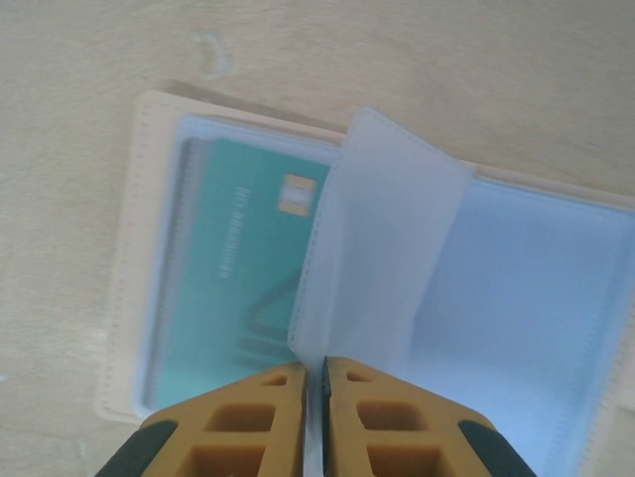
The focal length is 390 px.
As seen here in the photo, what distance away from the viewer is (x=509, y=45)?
0.376 feet

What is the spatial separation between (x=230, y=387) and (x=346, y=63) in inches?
3.73

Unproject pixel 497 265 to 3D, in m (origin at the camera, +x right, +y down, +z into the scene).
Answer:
(0.060, 0.010, 0.129)

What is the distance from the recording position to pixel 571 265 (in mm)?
127

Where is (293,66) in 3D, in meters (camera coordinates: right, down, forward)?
(-0.007, -0.051, 0.118)

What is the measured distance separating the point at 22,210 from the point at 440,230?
0.448 ft

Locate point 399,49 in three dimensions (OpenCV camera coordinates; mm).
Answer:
(25, -56, 116)

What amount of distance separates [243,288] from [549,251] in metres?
0.099

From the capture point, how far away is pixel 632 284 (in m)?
0.122

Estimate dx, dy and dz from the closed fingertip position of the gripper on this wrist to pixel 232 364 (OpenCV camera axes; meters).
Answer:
(-0.027, 0.007, 0.030)

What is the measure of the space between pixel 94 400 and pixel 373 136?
0.419 feet

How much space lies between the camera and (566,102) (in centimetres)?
11.6

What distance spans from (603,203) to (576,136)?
22 mm

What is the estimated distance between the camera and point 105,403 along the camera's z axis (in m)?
0.131

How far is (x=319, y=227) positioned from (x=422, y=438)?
78 millimetres

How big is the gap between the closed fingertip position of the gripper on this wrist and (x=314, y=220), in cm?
4.5

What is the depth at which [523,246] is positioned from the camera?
0.418ft

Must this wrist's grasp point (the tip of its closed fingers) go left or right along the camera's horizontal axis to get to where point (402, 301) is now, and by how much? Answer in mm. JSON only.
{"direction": "right", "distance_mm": 28}

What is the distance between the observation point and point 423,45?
0.116m

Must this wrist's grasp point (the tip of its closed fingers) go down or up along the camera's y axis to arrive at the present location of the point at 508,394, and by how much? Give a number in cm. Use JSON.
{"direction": "down", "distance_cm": 1.8}

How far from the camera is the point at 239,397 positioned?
0.072 m

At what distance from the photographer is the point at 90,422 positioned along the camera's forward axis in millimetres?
133
